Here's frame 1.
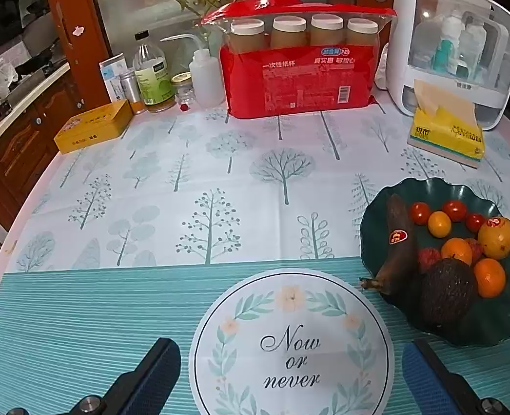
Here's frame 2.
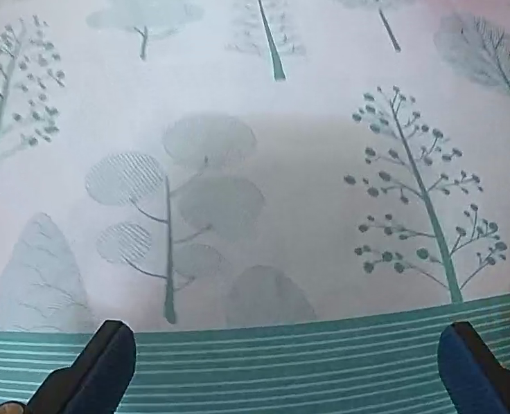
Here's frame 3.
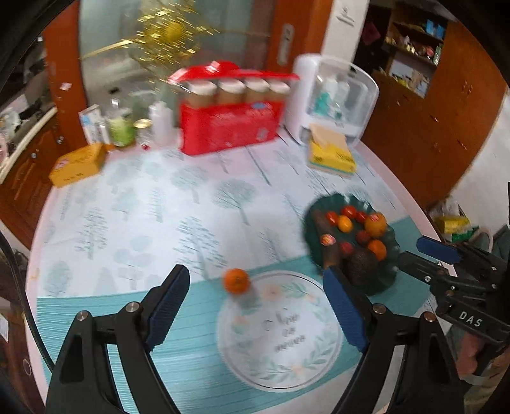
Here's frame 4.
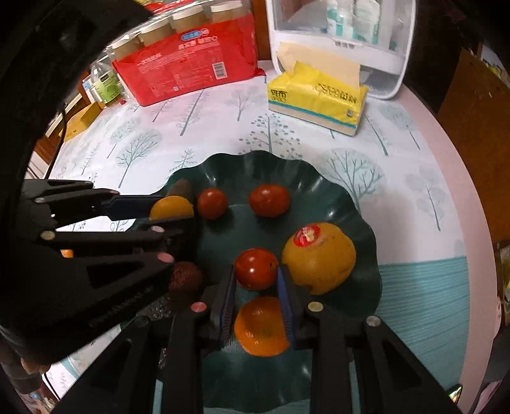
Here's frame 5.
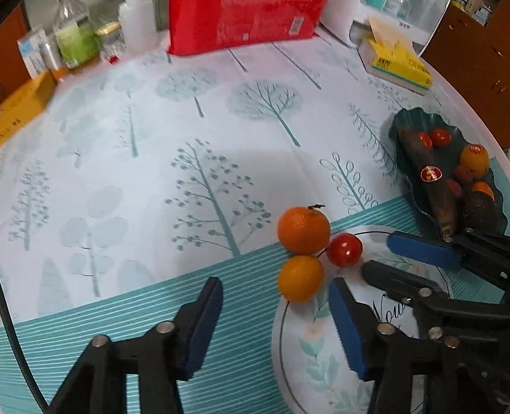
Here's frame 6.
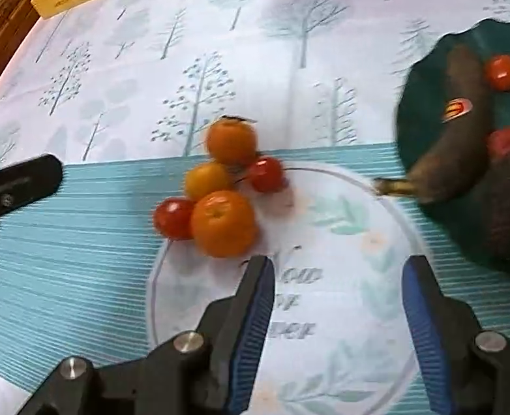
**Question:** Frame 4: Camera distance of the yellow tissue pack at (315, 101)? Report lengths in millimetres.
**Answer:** From where the picture was taken, the yellow tissue pack at (315, 101) is about 209 mm away.

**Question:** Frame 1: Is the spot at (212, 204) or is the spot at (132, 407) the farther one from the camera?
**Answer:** Between the spot at (212, 204) and the spot at (132, 407), the greater distance from the camera belongs to the spot at (212, 204).

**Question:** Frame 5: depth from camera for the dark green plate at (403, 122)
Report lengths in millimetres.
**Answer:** As far as I can tell, the dark green plate at (403, 122) is 241 mm from the camera.

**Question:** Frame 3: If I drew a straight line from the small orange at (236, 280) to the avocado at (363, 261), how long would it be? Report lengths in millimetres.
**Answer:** The direct distance between the small orange at (236, 280) and the avocado at (363, 261) works out to 211 mm.

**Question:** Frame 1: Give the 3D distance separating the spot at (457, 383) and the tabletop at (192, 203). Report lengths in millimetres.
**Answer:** The distance of the spot at (457, 383) from the tabletop at (192, 203) is about 387 mm.

